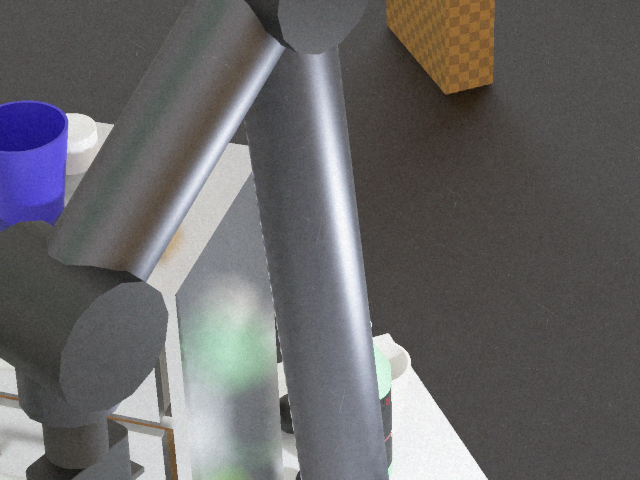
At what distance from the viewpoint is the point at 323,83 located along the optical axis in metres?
1.487

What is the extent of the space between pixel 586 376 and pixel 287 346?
1.781 m

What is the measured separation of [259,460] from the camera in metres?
2.065

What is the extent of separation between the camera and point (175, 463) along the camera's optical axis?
1.890 meters

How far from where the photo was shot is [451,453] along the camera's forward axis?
7.270ft

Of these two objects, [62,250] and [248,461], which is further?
[248,461]

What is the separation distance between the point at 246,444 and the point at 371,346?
0.369 metres

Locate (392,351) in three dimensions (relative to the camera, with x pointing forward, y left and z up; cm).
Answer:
(224.0, -7.8, -12.0)

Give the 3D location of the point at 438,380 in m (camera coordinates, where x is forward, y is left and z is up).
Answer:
(3.378, -0.192, -0.228)

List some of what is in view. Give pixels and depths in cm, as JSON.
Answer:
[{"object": "cup", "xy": [32, 161], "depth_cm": 178.4}]

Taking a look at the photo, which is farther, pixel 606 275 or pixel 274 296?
pixel 606 275

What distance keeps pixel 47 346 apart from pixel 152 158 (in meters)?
0.145

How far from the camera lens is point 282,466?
214.9 cm

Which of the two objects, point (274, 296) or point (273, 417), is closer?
point (274, 296)

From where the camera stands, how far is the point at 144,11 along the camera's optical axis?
437.7 centimetres

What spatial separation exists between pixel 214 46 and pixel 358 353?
348 mm

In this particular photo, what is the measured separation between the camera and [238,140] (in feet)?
13.018

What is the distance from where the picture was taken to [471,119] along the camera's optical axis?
400.1cm
